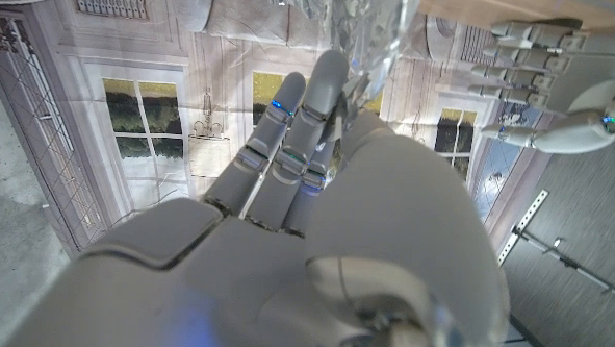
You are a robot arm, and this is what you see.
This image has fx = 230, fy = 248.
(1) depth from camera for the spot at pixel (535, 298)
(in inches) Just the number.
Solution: 63.6
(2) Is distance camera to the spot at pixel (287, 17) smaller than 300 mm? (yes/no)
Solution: No
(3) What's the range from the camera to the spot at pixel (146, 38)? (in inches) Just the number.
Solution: 20.9
